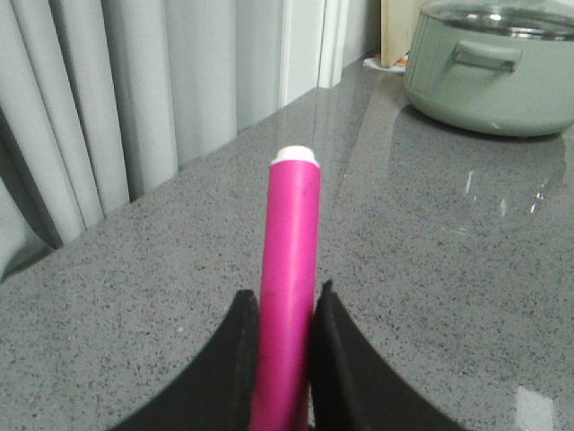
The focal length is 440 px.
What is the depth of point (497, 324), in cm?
30.3
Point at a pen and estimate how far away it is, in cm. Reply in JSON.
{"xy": [289, 296], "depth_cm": 10.8}
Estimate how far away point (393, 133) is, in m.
0.57
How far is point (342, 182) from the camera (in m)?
0.45
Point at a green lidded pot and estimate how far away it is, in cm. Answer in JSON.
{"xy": [490, 76], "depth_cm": 51.3}
